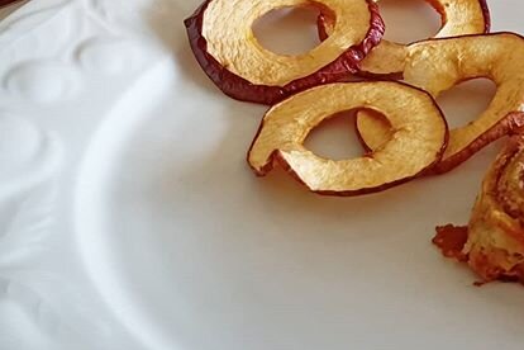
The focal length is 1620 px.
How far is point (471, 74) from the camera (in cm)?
44.7
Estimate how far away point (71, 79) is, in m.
0.45
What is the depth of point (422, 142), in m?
0.42
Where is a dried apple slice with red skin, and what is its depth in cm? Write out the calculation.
Pixel: (355, 171)
Edge pixels: (251, 146), (446, 128)
Apparent size = sqrt((446 - 251)**2 + (146 - 128)**2) = 196 px
Physical size ~ 5.1 cm
Depth = focal length * physical size / apparent size = 1620 * 5.1 / 196 = 42.2 cm
